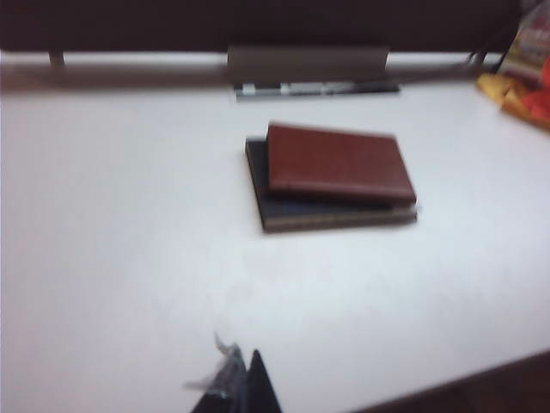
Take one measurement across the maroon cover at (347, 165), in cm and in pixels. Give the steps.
Real size ≈ 21.4 cm
Opposite edges: (268, 157), (405, 171)
Size in the image = sqrt((405 - 268)^2 + (171 - 157)^2) = 138 px
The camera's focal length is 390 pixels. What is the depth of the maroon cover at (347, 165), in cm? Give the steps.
Depth = focal length * real size / size in the image = 390 * 21.4 / 138 = 60.5 cm
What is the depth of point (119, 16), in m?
0.702
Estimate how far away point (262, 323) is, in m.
0.450
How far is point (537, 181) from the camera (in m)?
0.718
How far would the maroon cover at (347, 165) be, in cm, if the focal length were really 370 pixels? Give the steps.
Depth = focal length * real size / size in the image = 370 * 21.4 / 138 = 57.4 cm
